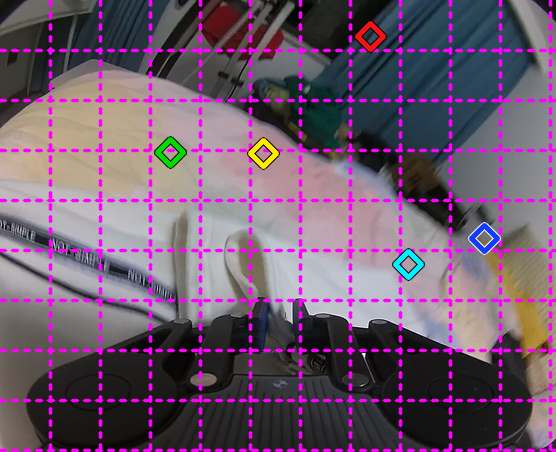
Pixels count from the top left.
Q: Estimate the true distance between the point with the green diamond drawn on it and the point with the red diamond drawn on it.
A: 61.3 inches
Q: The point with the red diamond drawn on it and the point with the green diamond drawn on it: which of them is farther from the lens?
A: The point with the red diamond drawn on it
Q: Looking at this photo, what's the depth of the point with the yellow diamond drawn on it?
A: 16.3 inches
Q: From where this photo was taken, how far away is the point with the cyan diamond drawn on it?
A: 22.2 inches
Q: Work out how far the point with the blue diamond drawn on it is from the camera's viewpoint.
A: 60.5 inches
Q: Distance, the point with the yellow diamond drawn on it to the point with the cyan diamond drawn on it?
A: 16.5 inches
